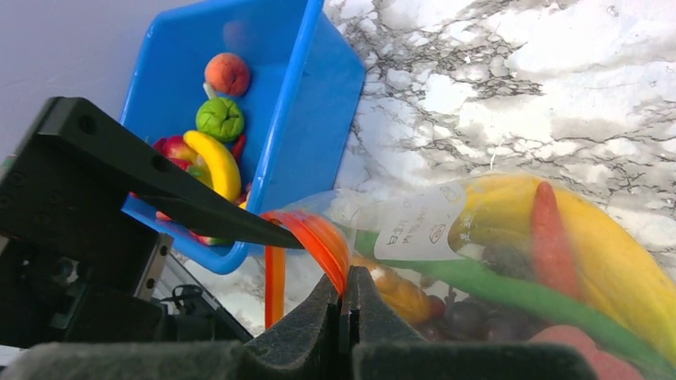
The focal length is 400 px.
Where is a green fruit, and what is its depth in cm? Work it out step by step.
Pixel: (218, 117)
Edges: (200, 108), (243, 129)
Apparent size = √((243 − 200)² + (129 − 108)²) = 48 px
Real size ≈ 6.6 cm
Depth = focal length × real size ÷ apparent size = 400 × 6.6 ÷ 48 = 55.0 cm
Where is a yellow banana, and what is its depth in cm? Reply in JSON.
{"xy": [630, 290], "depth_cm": 26.5}
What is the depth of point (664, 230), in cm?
28.2
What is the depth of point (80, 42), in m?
0.572
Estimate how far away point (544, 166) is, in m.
0.341
